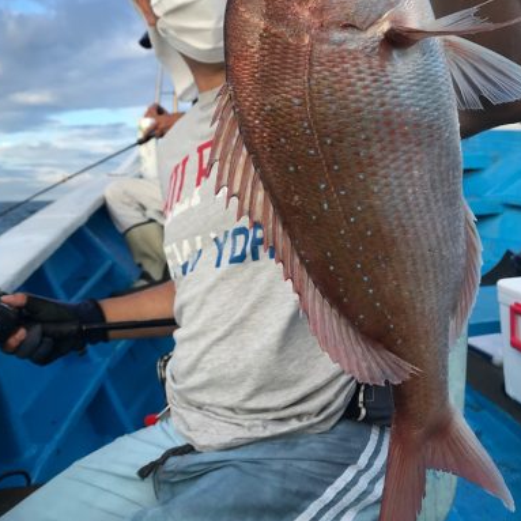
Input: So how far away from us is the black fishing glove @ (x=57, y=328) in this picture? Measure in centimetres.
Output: 152.7 centimetres.
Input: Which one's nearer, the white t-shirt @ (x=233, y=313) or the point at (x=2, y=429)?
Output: The white t-shirt @ (x=233, y=313).
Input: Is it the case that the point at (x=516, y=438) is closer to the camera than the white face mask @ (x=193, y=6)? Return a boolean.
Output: False
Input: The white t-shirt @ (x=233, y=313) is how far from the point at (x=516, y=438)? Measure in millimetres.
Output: 856 millimetres.
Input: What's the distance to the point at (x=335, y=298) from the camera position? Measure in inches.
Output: 37.7 inches.
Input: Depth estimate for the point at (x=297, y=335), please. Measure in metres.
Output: 1.209 metres.
